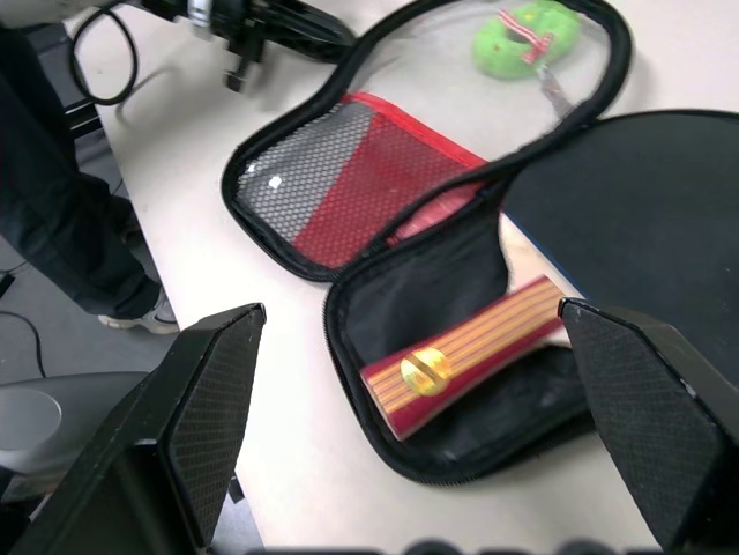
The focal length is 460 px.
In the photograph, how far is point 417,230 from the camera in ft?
0.82

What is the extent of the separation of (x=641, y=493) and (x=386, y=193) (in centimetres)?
21.6

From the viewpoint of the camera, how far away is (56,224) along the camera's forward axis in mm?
862

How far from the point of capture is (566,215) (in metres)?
0.24

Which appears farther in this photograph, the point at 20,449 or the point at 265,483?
the point at 20,449

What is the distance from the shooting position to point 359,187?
10.87 inches

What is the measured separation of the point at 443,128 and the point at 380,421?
18.9cm

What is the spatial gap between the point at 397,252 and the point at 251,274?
0.09 m

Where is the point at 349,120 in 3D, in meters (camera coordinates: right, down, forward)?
(-0.010, -0.106, 0.307)

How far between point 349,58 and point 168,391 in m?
0.32

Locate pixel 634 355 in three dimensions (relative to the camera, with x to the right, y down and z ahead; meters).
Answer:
(0.047, 0.014, 0.078)

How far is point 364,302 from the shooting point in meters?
0.23

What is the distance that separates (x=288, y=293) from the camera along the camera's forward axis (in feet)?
0.82

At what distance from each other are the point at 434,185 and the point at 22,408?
0.34 metres

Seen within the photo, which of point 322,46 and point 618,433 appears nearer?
point 618,433

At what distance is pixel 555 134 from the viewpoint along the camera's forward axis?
0.864 feet

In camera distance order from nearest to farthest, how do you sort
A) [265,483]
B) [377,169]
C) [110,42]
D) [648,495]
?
[648,495] → [265,483] → [377,169] → [110,42]

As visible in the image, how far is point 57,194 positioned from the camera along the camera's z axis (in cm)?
85.4

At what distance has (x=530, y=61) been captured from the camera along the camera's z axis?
12.18 inches

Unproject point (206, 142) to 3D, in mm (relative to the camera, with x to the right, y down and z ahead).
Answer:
(-110, -94, 316)

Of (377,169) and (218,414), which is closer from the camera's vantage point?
(218,414)

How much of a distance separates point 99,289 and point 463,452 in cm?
94.4

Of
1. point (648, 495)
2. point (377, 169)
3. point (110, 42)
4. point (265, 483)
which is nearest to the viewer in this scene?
point (648, 495)
